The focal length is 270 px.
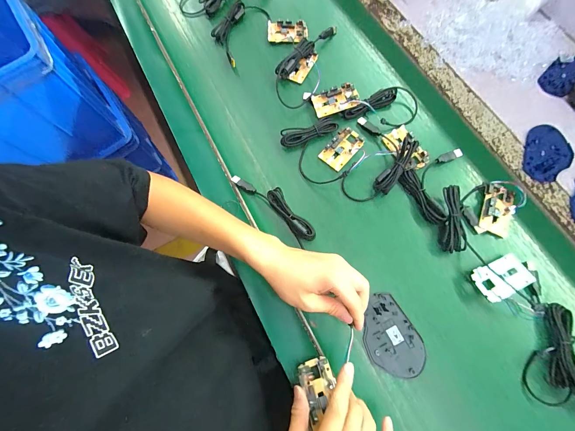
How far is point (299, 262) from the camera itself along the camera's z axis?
0.31 m

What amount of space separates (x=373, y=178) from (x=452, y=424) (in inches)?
13.80

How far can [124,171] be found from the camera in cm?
33.4

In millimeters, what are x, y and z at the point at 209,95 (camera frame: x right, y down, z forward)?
(-149, -229, 504)

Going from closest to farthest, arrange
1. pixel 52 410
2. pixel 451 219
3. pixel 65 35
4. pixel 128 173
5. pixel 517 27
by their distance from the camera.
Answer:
pixel 52 410 → pixel 128 173 → pixel 451 219 → pixel 517 27 → pixel 65 35

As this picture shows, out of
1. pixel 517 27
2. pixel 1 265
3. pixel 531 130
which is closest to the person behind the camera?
pixel 1 265

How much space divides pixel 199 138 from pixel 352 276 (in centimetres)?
34.9

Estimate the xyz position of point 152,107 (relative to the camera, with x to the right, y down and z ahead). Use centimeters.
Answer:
(-79.5, -63.6, 156.0)

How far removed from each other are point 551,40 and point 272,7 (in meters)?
0.57

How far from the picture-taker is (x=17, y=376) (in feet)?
0.50

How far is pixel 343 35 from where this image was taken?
0.54 m

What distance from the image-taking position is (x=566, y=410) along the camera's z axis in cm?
34.6

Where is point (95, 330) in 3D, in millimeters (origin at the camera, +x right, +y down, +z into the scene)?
(-150, 90, 206)

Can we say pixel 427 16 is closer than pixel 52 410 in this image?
No

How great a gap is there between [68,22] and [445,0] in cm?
154.0

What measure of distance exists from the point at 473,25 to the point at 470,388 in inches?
24.99

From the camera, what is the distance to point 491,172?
1.439ft

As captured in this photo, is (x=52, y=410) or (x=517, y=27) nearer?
(x=52, y=410)

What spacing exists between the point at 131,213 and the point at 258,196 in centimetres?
18.2

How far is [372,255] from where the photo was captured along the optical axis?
40.2cm

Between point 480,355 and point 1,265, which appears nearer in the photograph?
point 1,265

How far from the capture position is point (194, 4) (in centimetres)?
57.9

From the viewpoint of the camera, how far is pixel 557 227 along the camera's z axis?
41.1 centimetres
